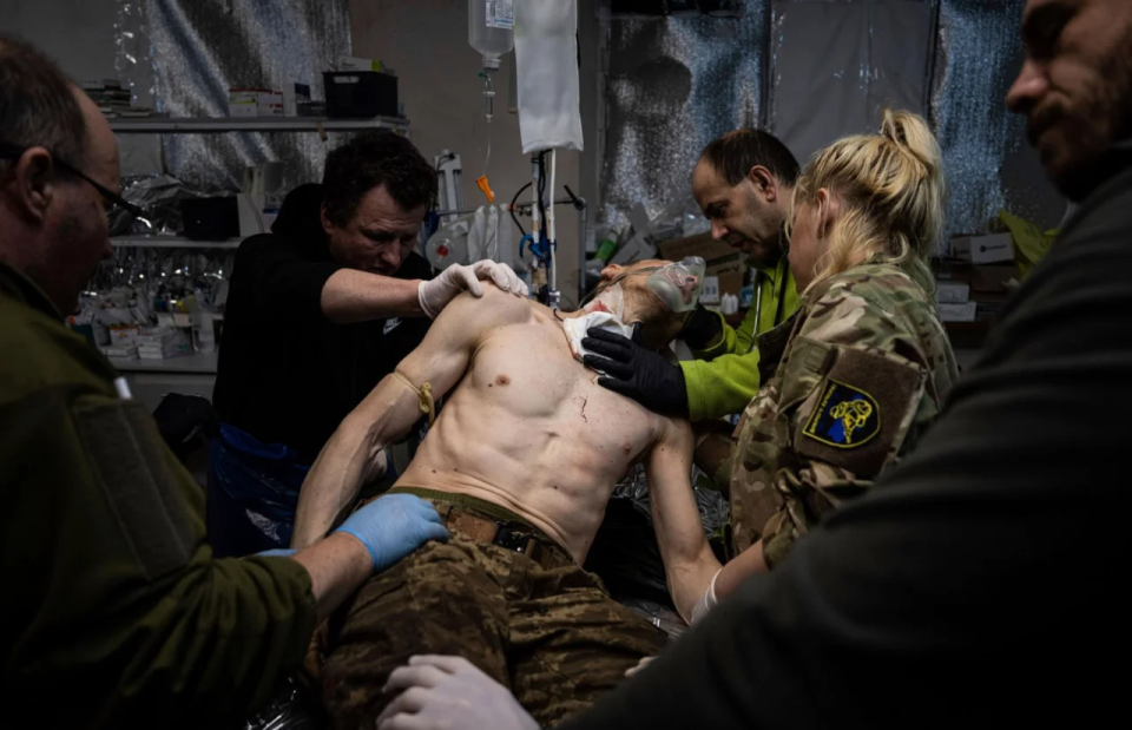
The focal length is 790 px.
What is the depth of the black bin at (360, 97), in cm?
398.2
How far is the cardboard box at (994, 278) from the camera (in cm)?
456.6
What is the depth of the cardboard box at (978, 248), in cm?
457.4
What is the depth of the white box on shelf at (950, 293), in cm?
459.8
